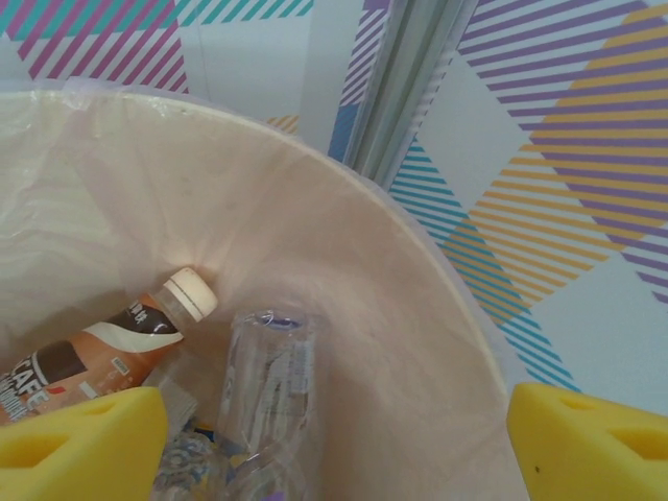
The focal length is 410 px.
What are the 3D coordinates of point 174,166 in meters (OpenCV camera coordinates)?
(-0.068, -0.038, 0.180)

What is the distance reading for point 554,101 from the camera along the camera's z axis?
235 mm

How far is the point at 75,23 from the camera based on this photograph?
8.75 inches

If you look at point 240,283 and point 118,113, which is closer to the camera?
point 118,113

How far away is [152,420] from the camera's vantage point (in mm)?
87

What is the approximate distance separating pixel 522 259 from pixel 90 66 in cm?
30.8

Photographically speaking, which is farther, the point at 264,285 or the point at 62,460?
the point at 264,285

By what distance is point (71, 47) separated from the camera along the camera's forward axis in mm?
232

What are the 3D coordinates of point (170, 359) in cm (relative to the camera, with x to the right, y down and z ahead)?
(-10.0, 6.8, 25.8)

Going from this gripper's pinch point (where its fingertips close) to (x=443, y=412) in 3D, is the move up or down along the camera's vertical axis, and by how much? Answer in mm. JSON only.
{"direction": "down", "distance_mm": 27}

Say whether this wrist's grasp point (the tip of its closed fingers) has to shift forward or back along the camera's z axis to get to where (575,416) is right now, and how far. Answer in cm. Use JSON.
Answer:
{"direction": "back", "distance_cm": 2.1}

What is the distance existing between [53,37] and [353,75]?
0.684 ft

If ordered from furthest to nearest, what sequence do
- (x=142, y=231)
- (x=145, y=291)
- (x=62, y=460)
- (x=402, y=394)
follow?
(x=145, y=291)
(x=142, y=231)
(x=402, y=394)
(x=62, y=460)

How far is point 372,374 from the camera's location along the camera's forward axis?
206 mm

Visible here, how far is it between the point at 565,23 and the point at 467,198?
0.450 feet

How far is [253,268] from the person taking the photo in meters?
0.236

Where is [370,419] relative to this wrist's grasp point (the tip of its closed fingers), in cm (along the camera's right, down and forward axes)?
(2.0, 5.3, 12.2)

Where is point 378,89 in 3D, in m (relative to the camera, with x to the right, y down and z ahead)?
(0.042, -0.138, 0.346)

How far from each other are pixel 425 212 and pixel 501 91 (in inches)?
5.47

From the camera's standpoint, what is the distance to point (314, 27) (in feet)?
0.936

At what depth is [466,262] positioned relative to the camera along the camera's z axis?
0.350 meters

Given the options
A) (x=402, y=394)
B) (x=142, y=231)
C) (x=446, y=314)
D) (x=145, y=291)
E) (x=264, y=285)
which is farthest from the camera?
(x=145, y=291)

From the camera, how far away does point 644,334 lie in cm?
22.2

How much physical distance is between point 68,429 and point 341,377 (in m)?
0.178

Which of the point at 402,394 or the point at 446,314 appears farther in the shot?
the point at 402,394

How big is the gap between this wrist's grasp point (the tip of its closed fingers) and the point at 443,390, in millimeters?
77

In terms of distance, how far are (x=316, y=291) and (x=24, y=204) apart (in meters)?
0.140
